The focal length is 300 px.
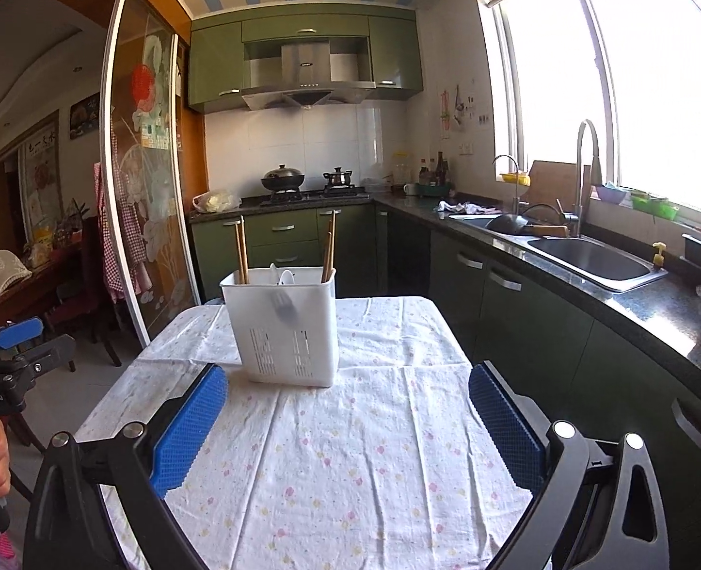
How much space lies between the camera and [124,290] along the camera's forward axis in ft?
3.34

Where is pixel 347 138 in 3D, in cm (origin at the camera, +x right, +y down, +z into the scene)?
(-1.8, -123.5, 232.0)

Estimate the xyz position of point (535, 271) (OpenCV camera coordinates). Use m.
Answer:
(0.421, -0.030, 0.586)

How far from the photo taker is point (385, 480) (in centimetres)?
25.6

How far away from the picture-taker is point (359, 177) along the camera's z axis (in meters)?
2.46

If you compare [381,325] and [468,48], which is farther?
[468,48]

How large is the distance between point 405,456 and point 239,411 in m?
0.22

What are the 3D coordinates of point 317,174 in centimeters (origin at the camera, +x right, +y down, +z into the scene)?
(-27.2, -92.8, 238.1)

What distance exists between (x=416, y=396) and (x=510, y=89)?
68.80 inches

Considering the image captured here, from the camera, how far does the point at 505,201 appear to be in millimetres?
1426

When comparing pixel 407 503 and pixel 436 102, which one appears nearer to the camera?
pixel 407 503

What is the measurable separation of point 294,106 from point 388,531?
8.594 feet

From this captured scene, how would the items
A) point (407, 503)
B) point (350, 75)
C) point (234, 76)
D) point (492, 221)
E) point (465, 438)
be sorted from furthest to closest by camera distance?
point (350, 75) → point (234, 76) → point (492, 221) → point (465, 438) → point (407, 503)

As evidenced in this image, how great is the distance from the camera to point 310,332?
14.38 inches

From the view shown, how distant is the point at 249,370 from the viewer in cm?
40.5

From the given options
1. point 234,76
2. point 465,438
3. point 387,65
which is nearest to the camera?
point 465,438

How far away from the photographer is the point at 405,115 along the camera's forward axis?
231.6 centimetres

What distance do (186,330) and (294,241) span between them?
1486 millimetres

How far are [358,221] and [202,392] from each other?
6.524ft

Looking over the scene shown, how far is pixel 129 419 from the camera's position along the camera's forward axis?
1.021 ft

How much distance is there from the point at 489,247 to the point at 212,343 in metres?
0.73

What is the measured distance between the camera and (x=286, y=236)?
6.457 ft

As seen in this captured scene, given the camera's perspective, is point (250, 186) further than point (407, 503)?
Yes
